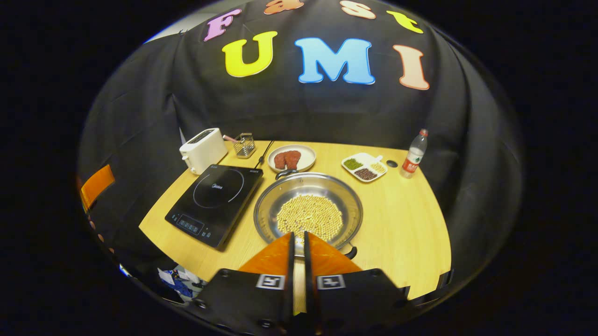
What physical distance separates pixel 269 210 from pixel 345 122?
1.868ft

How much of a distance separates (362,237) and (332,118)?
593 millimetres

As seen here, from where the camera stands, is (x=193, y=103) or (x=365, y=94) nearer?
(x=365, y=94)

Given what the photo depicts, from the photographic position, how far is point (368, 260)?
279mm

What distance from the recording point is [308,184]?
458mm

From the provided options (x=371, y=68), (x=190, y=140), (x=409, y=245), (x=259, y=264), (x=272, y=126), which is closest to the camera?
(x=259, y=264)

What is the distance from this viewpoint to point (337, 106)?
2.040ft

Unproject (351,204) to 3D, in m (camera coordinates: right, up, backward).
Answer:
(0.138, -0.101, -0.379)

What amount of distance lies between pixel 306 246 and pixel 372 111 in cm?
70.3

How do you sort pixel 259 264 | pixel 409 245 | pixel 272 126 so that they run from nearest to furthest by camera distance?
pixel 259 264 < pixel 409 245 < pixel 272 126

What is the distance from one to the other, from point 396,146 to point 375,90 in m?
0.353

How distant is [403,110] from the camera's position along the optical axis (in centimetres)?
53.2

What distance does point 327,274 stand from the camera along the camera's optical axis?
0.072m

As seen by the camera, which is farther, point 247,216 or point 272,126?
point 272,126

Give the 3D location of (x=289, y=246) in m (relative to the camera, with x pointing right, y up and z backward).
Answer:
(-0.009, -0.072, -0.113)

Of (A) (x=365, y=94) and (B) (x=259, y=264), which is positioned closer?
(B) (x=259, y=264)

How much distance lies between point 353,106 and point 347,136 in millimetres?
183

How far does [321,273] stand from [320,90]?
2.336 feet

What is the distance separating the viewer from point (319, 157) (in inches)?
26.31

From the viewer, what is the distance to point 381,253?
0.946ft

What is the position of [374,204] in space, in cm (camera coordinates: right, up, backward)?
(23.6, -11.9, -42.7)

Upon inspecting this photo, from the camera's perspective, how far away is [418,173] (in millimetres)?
515

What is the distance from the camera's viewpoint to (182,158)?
512mm
